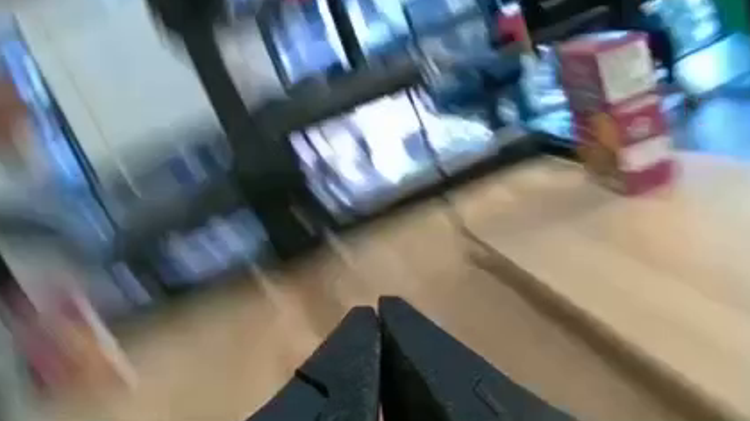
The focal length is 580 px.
Q1. What is the distance between the camera and the box at (620, 131)? In cm, please. Tell me briefly.
A1. Its depth is about 45.0 centimeters.

Q2. distance left right from fingers to the box at (620, 131)? In cm, please. Tell me briefly.
A2. Probably 22.0 centimeters to the right.

